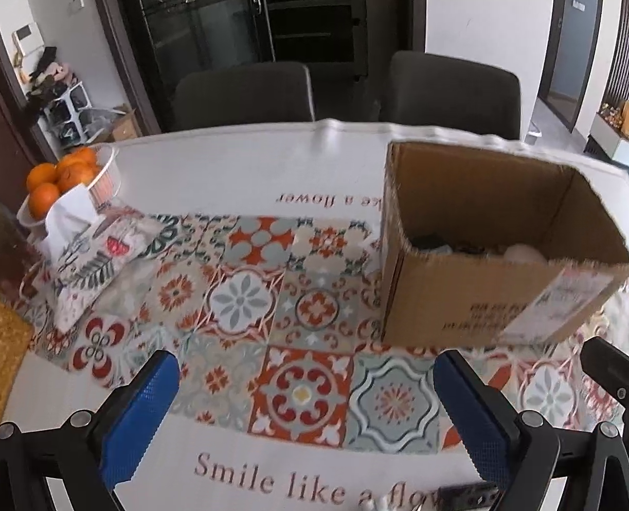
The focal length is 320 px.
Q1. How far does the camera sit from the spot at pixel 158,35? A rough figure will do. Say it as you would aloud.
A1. one hundred twenty-five centimetres

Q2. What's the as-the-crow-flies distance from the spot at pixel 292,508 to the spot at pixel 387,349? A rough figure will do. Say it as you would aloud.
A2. nineteen centimetres

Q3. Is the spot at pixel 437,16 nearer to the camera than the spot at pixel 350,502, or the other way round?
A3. the spot at pixel 350,502

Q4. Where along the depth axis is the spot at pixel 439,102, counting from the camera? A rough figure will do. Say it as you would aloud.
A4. seventy centimetres

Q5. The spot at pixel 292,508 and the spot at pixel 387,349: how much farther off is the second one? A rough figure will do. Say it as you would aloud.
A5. ten centimetres

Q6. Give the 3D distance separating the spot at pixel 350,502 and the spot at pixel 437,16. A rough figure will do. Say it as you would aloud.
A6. one hundred fifty-two centimetres

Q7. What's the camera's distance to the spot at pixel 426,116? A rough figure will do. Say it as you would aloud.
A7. seventy-two centimetres

